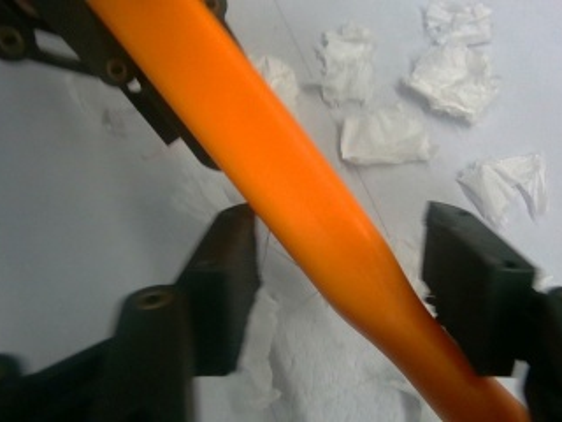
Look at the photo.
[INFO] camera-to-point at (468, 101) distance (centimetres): 22.3
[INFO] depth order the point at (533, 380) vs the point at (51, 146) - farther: point at (51, 146)
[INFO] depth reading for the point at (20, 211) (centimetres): 19.1
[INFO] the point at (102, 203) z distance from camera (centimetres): 19.6
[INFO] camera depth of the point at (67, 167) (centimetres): 19.9
